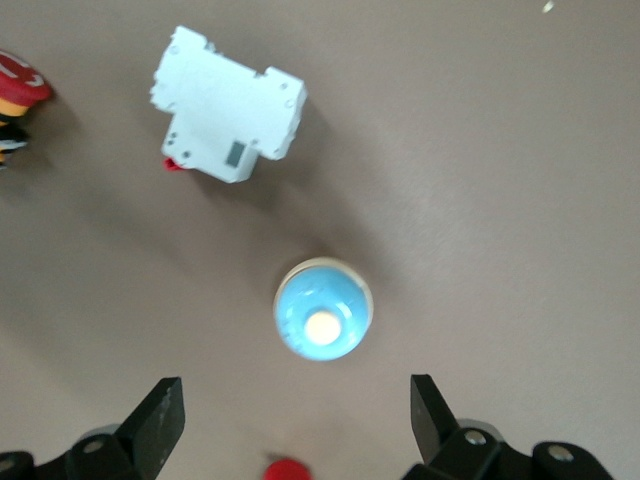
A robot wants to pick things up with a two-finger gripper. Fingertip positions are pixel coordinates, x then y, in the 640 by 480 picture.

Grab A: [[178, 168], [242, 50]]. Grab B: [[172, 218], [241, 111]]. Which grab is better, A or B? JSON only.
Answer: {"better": "A", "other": "finger_hits_object"}

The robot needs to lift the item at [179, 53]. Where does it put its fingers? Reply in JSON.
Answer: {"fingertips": [[210, 189], [249, 48]]}

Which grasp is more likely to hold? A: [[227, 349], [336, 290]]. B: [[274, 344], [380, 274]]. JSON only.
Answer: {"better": "B", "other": "finger_hits_object"}

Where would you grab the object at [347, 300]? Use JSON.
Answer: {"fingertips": [[261, 298], [386, 310]]}

